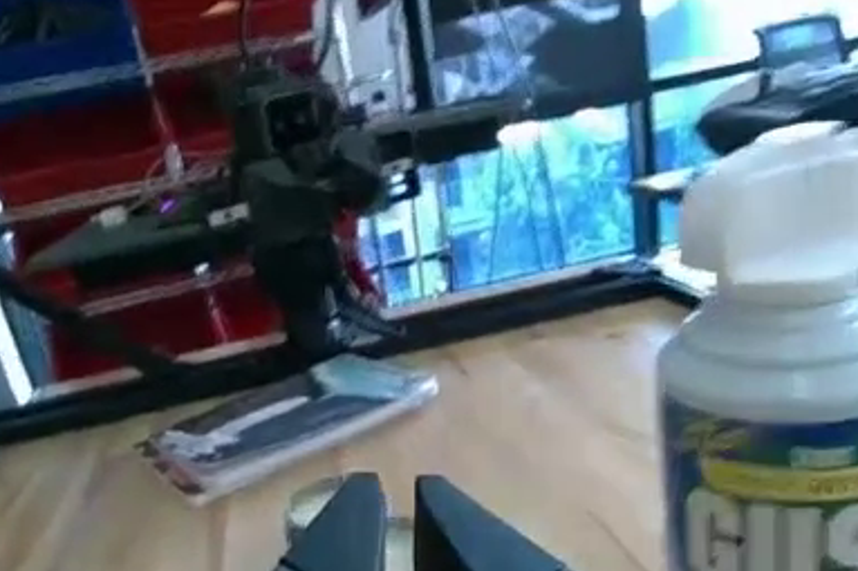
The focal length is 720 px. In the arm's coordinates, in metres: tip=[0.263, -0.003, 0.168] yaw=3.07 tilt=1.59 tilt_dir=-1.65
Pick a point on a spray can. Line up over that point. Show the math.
Spray can: at (794, 375)
Spot straight below the gripper: below the image
Gap right in the image: about 0.098 m
Gap up in the image: about 0.071 m
Image right, in the arm's axes = (cos(yaw), sin(yaw)) = (cos(3.07), sin(3.07)) = (-0.997, 0.072)
Image up, in the arm's axes = (-sin(yaw), cos(yaw)) = (-0.072, -0.997)
Move = gap right * image right + gap up * image up = 0.098 * (-0.997, 0.072) + 0.071 * (-0.072, -0.997) = (-0.103, -0.064) m
New position = tip + move = (0.263, -0.003) + (-0.103, -0.064) = (0.160, -0.067) m
Length of the move = sqrt((-0.103)^2 + (-0.064)^2) = 0.121 m
Lined up to begin with (within 0.02 m)? 0.121 >= 0.02, so no
